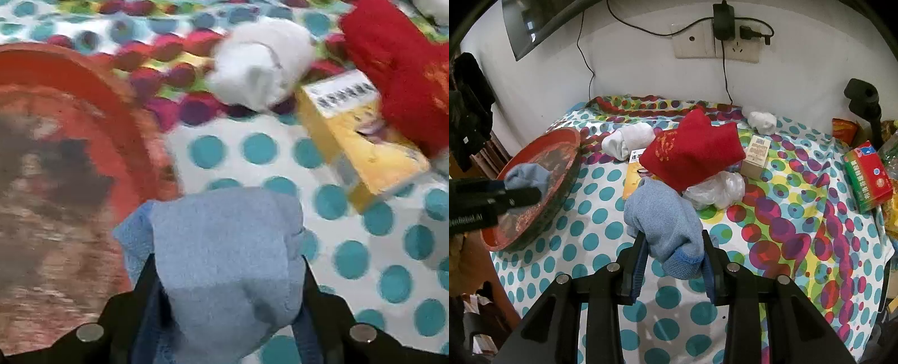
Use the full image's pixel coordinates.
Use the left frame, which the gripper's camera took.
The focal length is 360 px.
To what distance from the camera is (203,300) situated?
91 mm

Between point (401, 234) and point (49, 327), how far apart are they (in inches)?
9.00

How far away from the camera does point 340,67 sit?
0.913 ft

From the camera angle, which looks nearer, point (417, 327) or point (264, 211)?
point (264, 211)

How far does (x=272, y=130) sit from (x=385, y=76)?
0.09 m

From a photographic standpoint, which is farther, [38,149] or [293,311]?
[38,149]

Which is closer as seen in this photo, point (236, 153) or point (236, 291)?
point (236, 291)

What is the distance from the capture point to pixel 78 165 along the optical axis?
0.771 ft

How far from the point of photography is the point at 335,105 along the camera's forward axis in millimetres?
224

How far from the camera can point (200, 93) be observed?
26.5 cm

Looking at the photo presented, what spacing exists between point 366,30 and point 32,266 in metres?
0.29

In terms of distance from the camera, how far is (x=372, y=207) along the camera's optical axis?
0.23m

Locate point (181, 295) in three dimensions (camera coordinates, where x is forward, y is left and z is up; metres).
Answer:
(0.094, 0.012, -0.031)

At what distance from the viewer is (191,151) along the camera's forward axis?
243 millimetres

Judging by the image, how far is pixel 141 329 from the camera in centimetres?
7.8

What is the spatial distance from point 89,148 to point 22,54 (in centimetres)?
9.8

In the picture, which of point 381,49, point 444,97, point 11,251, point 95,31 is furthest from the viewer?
point 95,31

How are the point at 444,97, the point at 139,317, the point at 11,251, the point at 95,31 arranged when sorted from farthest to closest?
the point at 95,31, the point at 11,251, the point at 444,97, the point at 139,317

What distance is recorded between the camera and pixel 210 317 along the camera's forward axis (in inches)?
3.57

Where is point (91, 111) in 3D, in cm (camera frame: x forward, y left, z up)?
(25.4, 9.9, 5.1)

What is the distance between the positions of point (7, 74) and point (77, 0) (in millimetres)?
120

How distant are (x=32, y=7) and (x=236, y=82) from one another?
0.783ft

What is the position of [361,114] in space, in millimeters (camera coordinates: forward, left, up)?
(222, -89, 44)
